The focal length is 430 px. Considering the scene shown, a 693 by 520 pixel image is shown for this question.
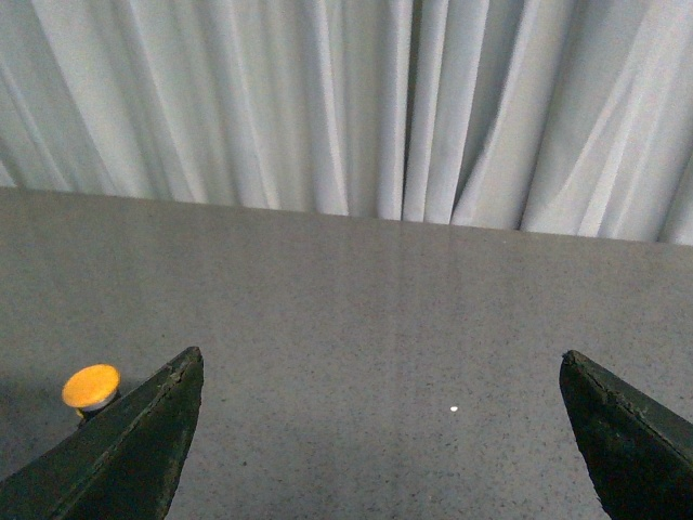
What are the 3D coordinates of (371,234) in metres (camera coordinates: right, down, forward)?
(0.038, -0.046, 0.654)

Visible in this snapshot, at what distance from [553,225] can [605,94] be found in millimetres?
185

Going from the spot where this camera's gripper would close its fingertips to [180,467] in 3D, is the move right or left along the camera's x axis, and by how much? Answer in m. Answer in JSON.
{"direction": "left", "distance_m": 0.042}

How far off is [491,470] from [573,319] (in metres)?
0.22

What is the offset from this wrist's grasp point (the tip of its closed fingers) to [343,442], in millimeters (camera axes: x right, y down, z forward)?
(-10, 123, 253)

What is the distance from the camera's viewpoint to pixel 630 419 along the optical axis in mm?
76

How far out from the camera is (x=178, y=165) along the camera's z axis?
73.0 cm

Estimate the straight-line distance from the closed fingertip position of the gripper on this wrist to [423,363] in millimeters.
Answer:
340

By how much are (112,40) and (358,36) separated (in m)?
0.39

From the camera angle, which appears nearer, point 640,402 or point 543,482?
point 640,402

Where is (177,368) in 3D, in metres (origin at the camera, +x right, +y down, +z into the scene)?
(-0.034, 0.021, 0.087)

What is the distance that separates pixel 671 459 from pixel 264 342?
16.31 inches

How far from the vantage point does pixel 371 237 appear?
2.113 ft

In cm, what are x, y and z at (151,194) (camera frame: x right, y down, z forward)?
(-36.8, -13.3, 80.6)

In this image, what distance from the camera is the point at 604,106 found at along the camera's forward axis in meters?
0.49

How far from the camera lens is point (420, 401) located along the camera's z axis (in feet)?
1.27

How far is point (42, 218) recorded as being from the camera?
2.384 feet

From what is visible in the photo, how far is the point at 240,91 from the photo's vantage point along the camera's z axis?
622 millimetres

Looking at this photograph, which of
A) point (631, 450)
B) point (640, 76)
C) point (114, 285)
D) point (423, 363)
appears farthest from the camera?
point (114, 285)

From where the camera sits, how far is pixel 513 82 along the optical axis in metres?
0.51

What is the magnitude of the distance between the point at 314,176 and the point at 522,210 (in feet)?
1.05

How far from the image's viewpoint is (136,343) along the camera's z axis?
460 millimetres

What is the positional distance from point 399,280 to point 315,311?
0.12 m

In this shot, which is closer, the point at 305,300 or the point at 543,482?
the point at 543,482

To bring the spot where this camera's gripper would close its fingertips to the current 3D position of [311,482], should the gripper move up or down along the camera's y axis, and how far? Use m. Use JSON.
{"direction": "down", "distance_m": 0.142}

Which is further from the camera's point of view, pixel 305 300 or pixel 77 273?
pixel 77 273

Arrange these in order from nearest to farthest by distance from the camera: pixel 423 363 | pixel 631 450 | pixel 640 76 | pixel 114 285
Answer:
pixel 631 450 < pixel 423 363 < pixel 640 76 < pixel 114 285
